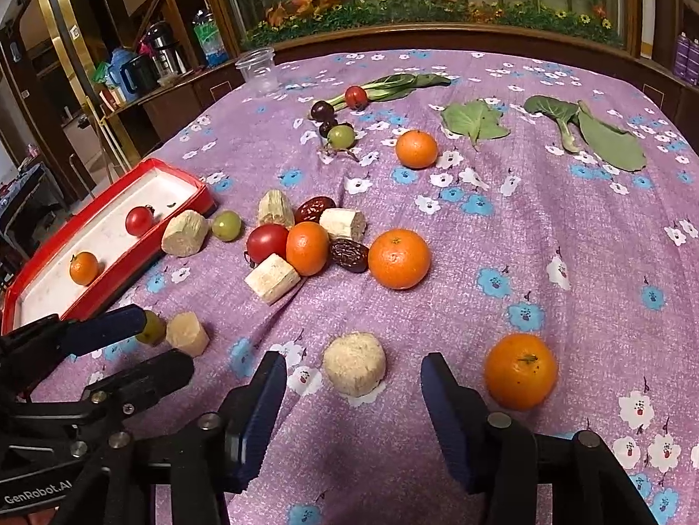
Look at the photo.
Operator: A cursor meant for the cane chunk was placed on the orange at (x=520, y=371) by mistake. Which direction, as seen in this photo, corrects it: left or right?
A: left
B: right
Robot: A: left
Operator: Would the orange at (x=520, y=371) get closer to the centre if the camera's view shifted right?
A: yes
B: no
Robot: A: yes
